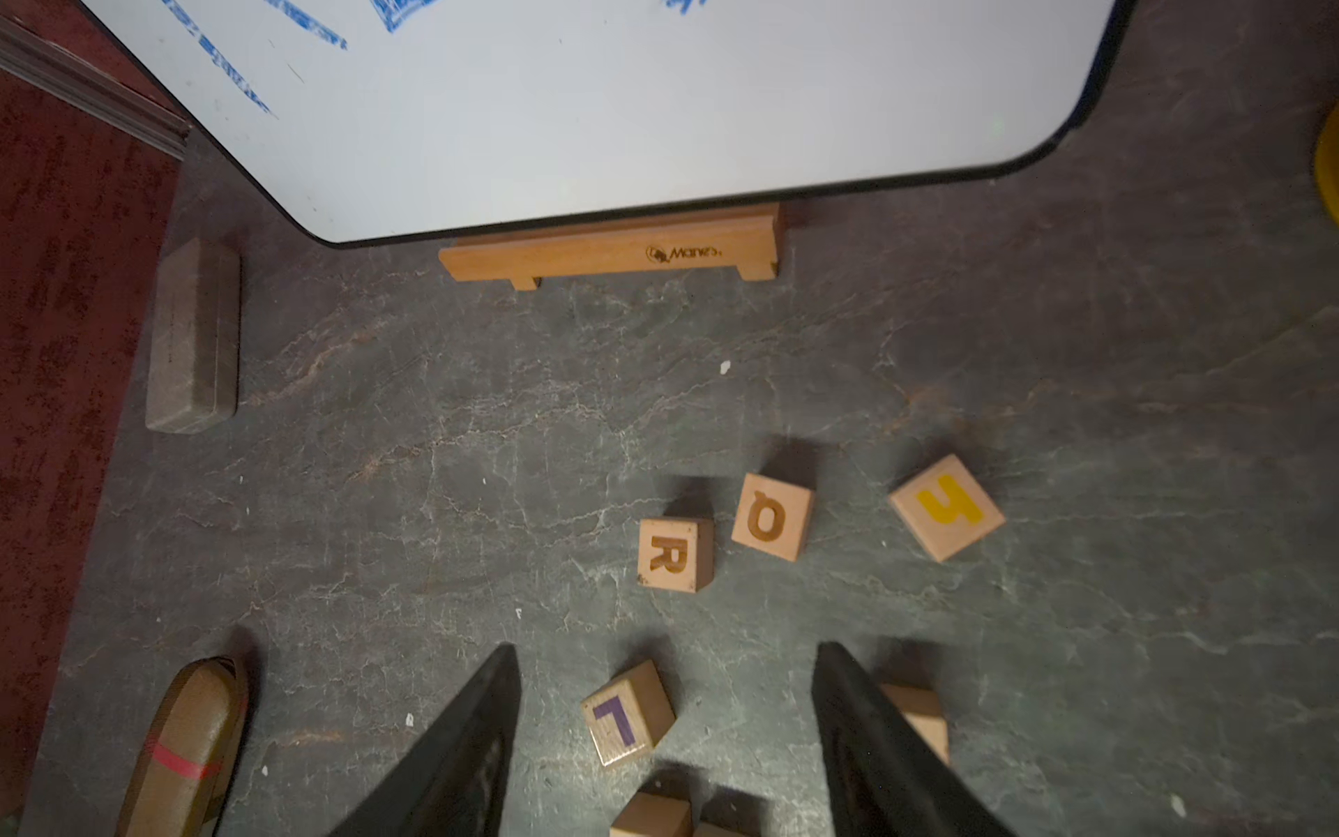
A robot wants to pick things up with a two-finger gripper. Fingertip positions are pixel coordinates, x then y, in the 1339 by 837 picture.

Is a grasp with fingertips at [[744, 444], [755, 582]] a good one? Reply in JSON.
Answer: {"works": true}

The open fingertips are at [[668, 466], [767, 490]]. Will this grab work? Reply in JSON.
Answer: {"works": false, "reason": "finger_hits_object"}

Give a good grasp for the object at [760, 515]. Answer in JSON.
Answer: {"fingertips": [[727, 499], [833, 531]]}

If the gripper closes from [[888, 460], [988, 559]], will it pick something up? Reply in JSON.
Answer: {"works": true}

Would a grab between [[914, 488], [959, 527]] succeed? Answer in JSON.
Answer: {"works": false, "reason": "too_narrow"}

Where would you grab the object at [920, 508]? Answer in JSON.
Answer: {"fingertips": [[884, 541], [991, 472]]}

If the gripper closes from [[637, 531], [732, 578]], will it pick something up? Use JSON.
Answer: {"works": true}

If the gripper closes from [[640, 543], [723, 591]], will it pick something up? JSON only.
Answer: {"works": true}

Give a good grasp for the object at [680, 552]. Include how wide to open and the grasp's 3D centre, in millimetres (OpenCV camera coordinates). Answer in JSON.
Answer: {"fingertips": [[637, 546], [732, 554]], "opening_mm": 52, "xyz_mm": [11, 68, 244]}

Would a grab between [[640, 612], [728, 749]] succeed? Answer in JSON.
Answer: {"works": false, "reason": "slips"}

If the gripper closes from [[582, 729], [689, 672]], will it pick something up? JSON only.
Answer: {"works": true}

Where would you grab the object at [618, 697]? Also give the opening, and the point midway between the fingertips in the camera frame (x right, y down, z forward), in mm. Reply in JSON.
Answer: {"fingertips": [[609, 633], [667, 785]], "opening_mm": 70, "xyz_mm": [-13, 141, 239]}

